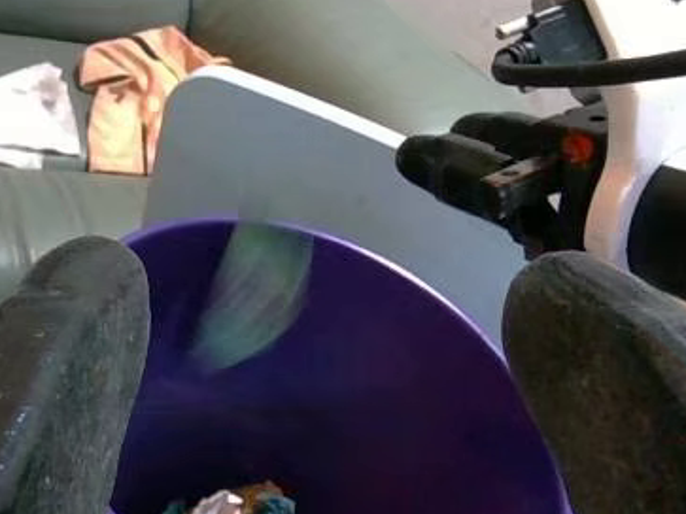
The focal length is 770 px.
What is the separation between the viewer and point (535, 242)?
0.28 metres

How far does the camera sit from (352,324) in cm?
53.7

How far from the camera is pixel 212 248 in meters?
0.49

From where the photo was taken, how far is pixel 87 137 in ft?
2.62

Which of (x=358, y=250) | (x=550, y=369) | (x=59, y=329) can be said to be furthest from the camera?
(x=358, y=250)

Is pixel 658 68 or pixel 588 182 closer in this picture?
pixel 658 68

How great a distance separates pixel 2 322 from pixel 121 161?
760mm

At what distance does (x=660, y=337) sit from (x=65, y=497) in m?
0.06

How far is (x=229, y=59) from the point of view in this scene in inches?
39.36

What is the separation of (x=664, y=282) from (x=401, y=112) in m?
0.65

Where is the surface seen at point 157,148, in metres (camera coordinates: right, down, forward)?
(-0.142, -0.083, 0.570)

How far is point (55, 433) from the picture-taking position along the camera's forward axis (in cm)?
6.4

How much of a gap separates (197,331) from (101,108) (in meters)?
0.40

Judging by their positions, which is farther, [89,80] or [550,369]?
[89,80]

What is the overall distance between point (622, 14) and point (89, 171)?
661mm

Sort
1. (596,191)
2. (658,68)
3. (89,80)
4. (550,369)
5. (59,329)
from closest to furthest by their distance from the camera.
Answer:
(59,329) < (550,369) < (658,68) < (596,191) < (89,80)

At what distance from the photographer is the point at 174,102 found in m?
0.55

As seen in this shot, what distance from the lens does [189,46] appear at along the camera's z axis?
960 millimetres

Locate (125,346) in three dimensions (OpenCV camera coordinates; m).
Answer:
(-0.026, 0.011, 0.091)

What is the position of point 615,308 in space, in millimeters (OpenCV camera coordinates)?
(29, 5, 84)

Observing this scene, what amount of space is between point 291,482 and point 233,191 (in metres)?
0.23

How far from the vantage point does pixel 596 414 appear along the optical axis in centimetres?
8.5
